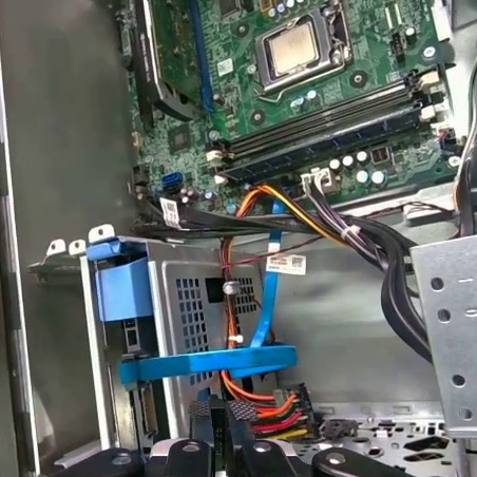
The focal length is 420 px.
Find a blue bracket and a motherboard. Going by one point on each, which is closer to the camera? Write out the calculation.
Blue bracket: at (269, 358), depth ≈ 17.5 cm
Motherboard: at (287, 94), depth ≈ 31.5 cm
Compare the depths: 17.5 < 31.5
Answer: blue bracket
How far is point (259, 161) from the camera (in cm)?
29.1
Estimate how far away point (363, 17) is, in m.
0.289
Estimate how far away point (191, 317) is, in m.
0.236
